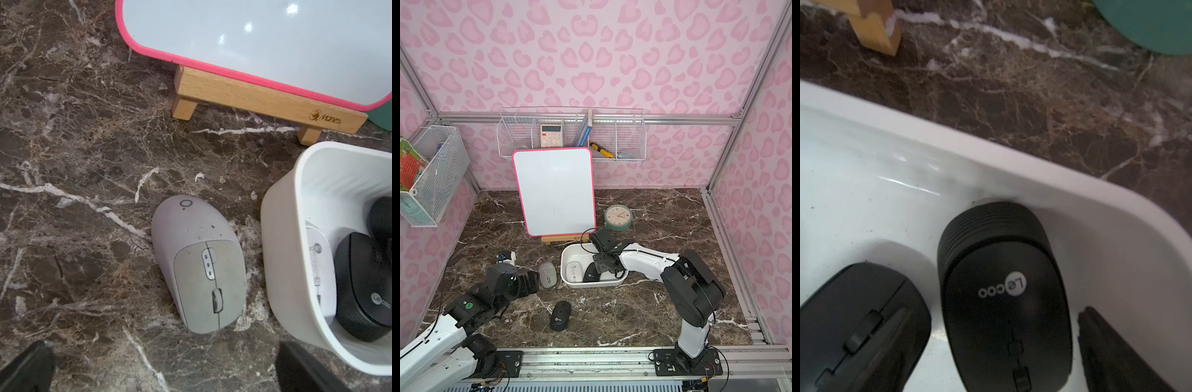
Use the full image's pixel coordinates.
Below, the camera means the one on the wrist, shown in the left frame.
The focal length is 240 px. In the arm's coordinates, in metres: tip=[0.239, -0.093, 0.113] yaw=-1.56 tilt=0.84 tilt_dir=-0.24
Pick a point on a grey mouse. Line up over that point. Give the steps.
Grey mouse: at (199, 262)
Spot straight below the gripper: (130, 330)
Offset right in the picture ≈ 0.043 m
Offset up in the picture ≈ 0.045 m
Picture right, in the arm's axes = (cos(yaw), sin(yaw)) = (cos(-1.56), sin(-1.56)) = (0.011, -1.000)
Picture up, in the arm's axes = (-sin(yaw), cos(yaw)) = (1.000, 0.011)
Move = offset right · picture right + offset up · picture up = 0.043 · (0.011, -1.000) + 0.045 · (1.000, 0.011) = (0.045, -0.043) m
Target = tip + move = (0.239, -0.093) + (0.045, -0.043) = (0.284, -0.136) m
Distance to move = √(0.045² + (-0.043)²) = 0.062 m
Lined up before the move (within 0.02 m)? 0.062 ≥ 0.02, so no
